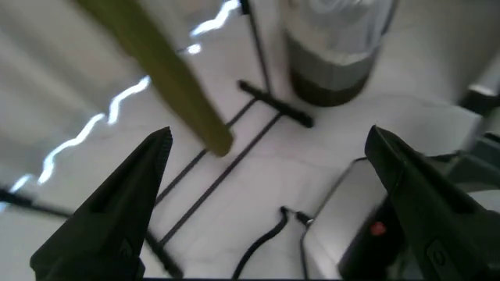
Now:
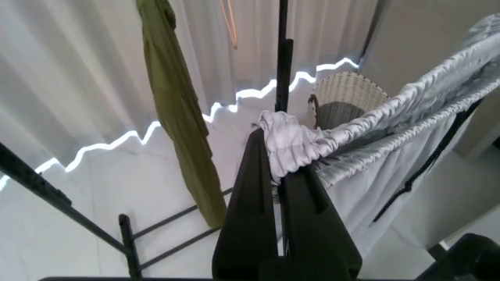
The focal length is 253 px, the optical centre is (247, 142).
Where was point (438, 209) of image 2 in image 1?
[453, 61]
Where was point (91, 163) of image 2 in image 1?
[64, 165]
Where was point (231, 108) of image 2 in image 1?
[191, 49]
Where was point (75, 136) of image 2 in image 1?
[34, 144]
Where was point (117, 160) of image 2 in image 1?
[92, 150]
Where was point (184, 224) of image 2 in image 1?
[191, 183]
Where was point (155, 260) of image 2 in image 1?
[174, 229]
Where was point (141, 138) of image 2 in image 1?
[108, 118]
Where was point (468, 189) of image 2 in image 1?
[477, 28]
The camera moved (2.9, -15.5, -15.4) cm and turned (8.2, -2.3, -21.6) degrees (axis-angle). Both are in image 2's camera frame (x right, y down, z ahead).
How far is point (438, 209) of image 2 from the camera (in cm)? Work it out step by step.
Same point in image 1: (453, 61)
Lens distortion: small
Corrected for the turn = (453, 61) rotated by (-8.2, 2.3, 21.6) degrees = (477, 180)
Shift in x = 477 - 438 = 39 px
Pixels from centre = 477 - 247 = 230 px
Depth = (focal length · move right - pixels from centre · move ahead) / shift = (253 · 2.9 - 230 · (-15.4)) / 39 = (733.7 - (-3542)) / 39 = 4275.7 / 39 = 109.6 cm
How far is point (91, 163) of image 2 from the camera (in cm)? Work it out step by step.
Same point in image 1: (64, 165)
Lens distortion: small
Corrected for the turn = (64, 165) rotated by (-8.2, 2.3, 21.6) degrees = (76, 134)
Shift in y = 134 - 163 = -29 px
Pixels from centre = 134 - 142 = -8 px
Depth = (focal length · move down - pixels from centre · move ahead) / shift = (253 · (-15.5) - (-8) · (-15.4)) / (-29) = (-3921.5 - 123.2) / (-29) = -4044.7 / (-29) = 139.5 cm
